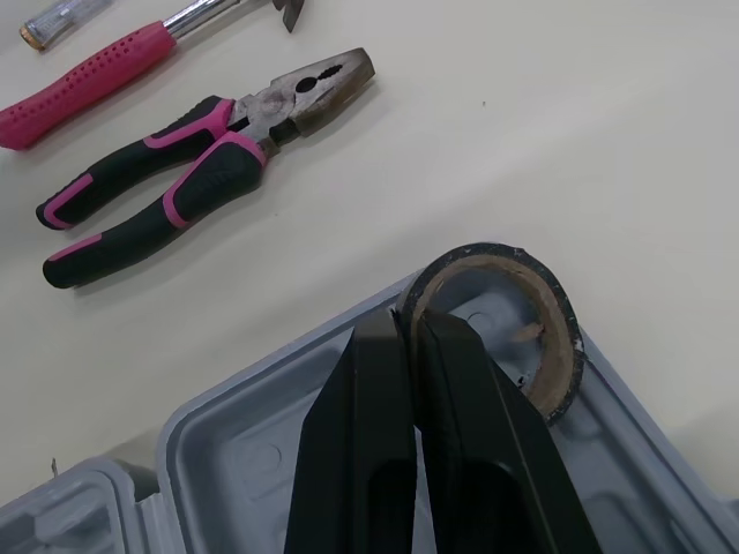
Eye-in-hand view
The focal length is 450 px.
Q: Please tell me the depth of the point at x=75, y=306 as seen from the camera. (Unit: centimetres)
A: 18.3 centimetres
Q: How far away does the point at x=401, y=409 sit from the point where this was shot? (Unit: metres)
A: 0.064 metres
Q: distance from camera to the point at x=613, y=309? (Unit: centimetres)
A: 12.8 centimetres
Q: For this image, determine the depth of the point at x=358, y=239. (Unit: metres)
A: 0.161 metres
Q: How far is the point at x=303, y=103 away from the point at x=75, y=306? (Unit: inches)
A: 4.9 inches
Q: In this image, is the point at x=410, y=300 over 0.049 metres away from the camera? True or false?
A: true
